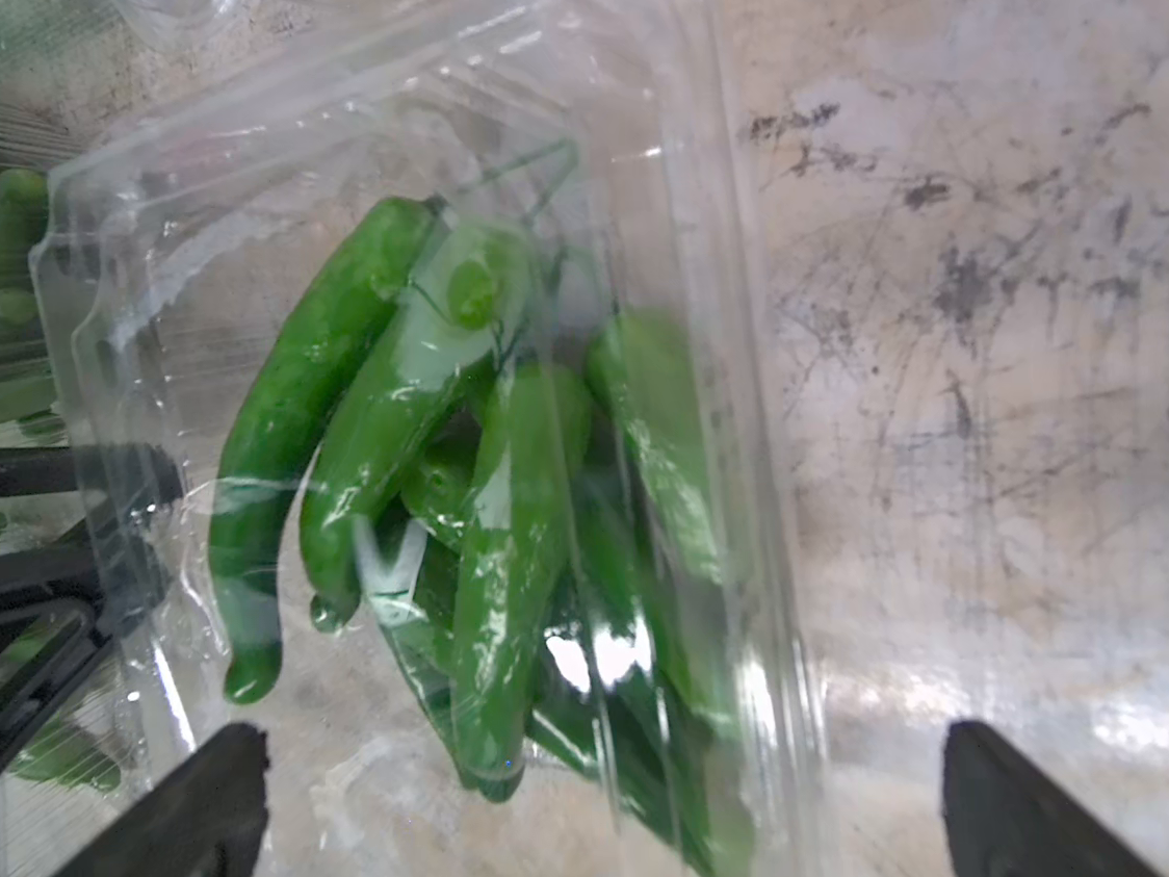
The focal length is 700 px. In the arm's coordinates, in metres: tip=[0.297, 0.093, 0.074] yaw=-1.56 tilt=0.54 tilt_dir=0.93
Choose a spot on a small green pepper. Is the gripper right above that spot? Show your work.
Small green pepper: at (330, 332)
Going straight down, the gripper lands at: (738, 580)
Error right in the image ≈ -0.068 m
Error up in the image ≈ 0.052 m
Image right, in the arm's axes = (cos(yaw), sin(yaw)) = (cos(-1.56), sin(-1.56)) = (0.011, -1.000)
Image up, in the arm's axes = (-sin(yaw), cos(yaw)) = (1.000, 0.011)
Move = error right × image right + error up × image up = -0.068 × (0.011, -1.000) + 0.052 × (1.000, 0.011) = (0.051, 0.069) m
Target = tip + move = (0.297, 0.093) + (0.051, 0.069) = (0.348, 0.162) m
Distance to move = √(0.051² + 0.069²) = 0.086 m
Lined up (within 0.02 m)? 0.086 ≥ 0.02, so no
